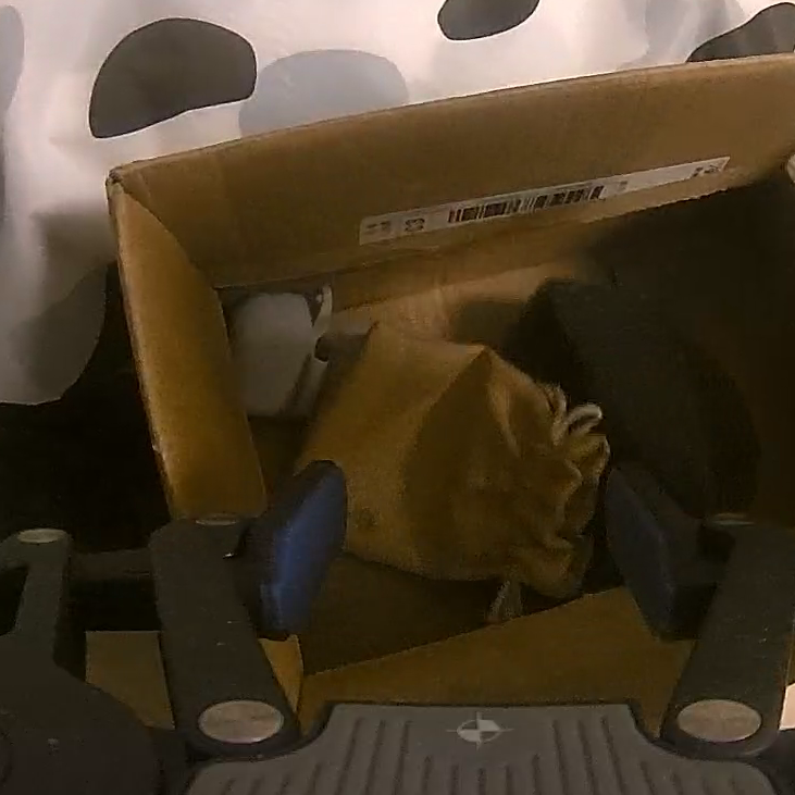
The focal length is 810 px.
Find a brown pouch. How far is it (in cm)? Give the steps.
Location: (474, 472)
Endpoints: (430, 576), (478, 346)
Size in pixels = sqrt((478 - 430)**2 + (576 - 346)**2) = 235 px
Physical size ~ 9.1 cm
Depth = focal length * physical size / size in pixels = 810 * 9.1 / 235 = 31.4 cm
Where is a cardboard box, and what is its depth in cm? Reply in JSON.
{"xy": [432, 216], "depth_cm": 24.8}
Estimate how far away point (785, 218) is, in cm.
33.4
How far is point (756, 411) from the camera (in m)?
0.356
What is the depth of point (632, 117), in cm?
22.5
